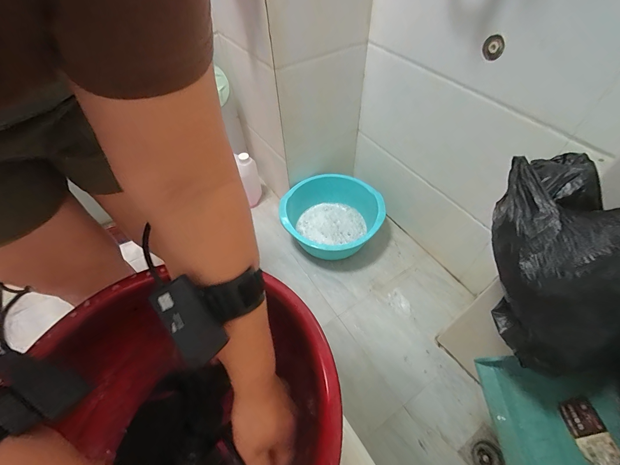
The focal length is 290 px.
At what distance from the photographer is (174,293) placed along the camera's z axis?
0.230 metres

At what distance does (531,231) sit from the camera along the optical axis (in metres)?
0.354

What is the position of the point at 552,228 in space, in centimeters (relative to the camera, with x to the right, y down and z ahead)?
(29.1, -0.5, 33.7)

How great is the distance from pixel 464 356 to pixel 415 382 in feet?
0.523

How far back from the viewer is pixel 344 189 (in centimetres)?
109.1

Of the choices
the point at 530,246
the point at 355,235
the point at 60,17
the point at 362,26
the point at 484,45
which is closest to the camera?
the point at 60,17

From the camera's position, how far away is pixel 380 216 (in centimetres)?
92.8

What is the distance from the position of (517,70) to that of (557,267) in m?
0.516

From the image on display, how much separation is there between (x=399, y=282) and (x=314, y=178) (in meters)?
0.487

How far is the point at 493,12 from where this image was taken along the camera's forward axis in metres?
0.519

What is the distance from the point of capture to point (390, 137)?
3.035 ft

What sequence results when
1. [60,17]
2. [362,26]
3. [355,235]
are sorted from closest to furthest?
[60,17] < [362,26] < [355,235]

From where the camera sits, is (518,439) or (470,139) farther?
(470,139)

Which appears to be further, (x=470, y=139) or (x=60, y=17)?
(x=470, y=139)

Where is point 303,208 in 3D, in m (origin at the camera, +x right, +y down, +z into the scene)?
(-0.026, -0.093, 1.105)

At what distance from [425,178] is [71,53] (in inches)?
34.13

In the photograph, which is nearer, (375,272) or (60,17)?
(60,17)

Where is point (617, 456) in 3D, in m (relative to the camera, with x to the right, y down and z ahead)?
(0.438, 0.319, 0.399)

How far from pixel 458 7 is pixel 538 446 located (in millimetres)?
781

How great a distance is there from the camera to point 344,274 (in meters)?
1.000

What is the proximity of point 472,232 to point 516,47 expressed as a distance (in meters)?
0.454

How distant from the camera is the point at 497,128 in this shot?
63.9cm

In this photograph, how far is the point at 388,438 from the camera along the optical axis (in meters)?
0.729
